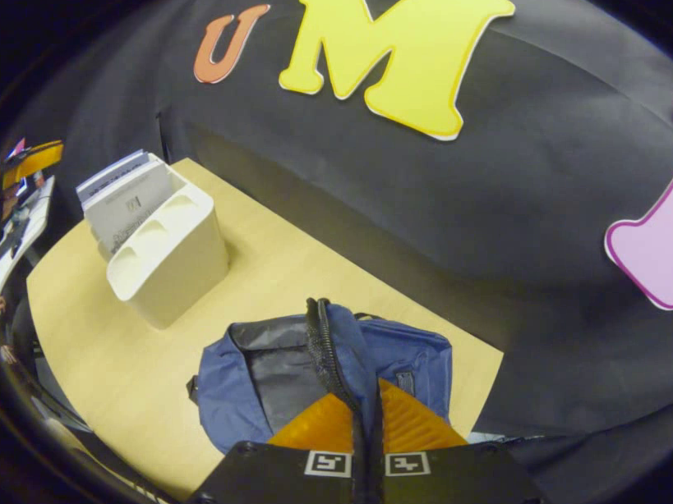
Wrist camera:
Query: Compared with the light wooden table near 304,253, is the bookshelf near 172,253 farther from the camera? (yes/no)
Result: no
